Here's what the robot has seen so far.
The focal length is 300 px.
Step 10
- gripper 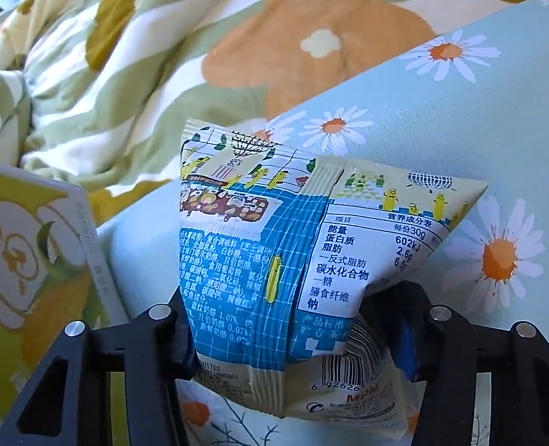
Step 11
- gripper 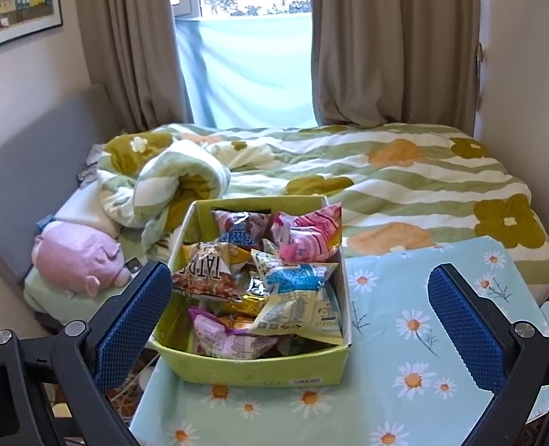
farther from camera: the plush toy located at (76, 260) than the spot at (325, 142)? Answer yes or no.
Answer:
no
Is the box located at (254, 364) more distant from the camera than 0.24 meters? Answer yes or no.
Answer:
yes
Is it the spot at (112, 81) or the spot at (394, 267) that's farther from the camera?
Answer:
spot at (112, 81)
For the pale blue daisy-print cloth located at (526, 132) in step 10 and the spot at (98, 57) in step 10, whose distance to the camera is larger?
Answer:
spot at (98, 57) in step 10
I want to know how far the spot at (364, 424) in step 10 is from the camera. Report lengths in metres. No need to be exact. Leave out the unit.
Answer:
0.09
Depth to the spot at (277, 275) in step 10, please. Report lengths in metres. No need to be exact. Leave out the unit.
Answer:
0.07
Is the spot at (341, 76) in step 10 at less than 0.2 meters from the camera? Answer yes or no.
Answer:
no
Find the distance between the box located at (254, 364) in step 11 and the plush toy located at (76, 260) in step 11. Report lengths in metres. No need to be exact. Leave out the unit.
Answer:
0.72
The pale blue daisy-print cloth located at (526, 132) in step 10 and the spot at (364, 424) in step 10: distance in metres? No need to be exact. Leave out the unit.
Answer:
0.15
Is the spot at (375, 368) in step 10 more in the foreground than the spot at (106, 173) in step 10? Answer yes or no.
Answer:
yes
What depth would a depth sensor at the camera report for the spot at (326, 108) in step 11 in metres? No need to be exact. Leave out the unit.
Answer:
1.40
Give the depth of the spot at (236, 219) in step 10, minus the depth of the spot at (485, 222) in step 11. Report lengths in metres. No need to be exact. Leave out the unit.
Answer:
-0.69
